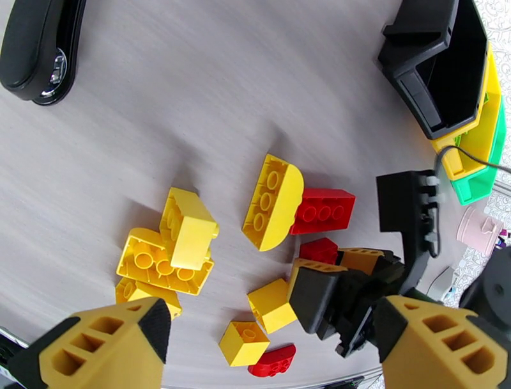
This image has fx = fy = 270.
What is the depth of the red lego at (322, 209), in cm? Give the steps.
Real size ≈ 3.5 cm
Edge pixels: (322, 189), (322, 231)
Apparent size = 231 - 189 = 42 px
Depth = focal length · real size / apparent size = 270 · 3.5 / 42 = 22.5 cm
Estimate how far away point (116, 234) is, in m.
0.162
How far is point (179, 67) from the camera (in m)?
0.149
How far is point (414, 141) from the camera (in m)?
0.292
